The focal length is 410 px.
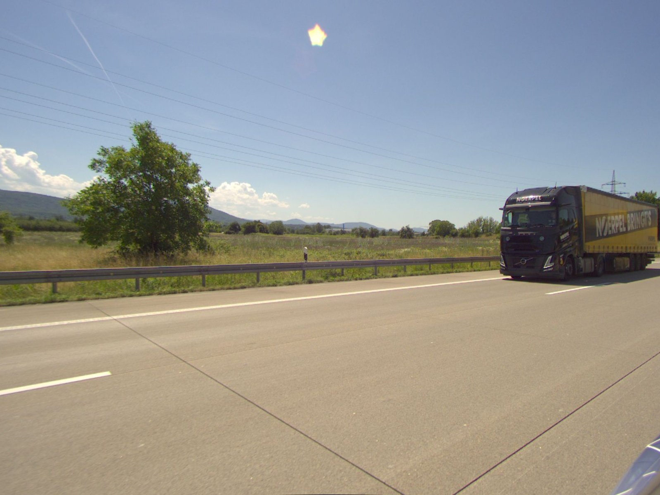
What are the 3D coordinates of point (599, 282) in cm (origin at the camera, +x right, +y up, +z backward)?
(1003, -127, -1517)

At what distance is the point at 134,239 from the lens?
2544cm

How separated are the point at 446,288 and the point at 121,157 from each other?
770 inches

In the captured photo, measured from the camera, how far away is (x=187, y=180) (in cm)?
2352

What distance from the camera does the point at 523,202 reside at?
675 inches

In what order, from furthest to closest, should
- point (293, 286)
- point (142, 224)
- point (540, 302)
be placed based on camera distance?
point (142, 224) > point (293, 286) > point (540, 302)

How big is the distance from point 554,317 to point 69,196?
76.6 feet

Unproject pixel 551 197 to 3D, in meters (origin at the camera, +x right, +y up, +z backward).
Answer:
(8.90, 1.94, -16.42)

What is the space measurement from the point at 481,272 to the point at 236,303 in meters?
13.7

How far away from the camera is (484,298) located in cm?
1090

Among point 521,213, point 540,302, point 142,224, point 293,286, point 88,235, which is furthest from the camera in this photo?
point 88,235

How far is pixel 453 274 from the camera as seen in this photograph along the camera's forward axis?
1897 centimetres

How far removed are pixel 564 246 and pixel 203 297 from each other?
44.9 ft

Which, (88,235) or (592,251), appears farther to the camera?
(88,235)

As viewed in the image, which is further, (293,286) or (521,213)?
(521,213)

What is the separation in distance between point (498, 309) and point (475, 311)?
60 centimetres

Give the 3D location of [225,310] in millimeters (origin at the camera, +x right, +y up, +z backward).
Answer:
(-2254, -1312, -8817)

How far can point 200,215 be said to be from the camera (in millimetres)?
23978

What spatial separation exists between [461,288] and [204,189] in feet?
67.0

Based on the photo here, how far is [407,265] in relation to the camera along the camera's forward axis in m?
23.4

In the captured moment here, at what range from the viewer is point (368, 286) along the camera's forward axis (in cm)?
1380

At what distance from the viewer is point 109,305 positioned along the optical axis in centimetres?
957

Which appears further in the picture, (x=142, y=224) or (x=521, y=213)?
(x=142, y=224)
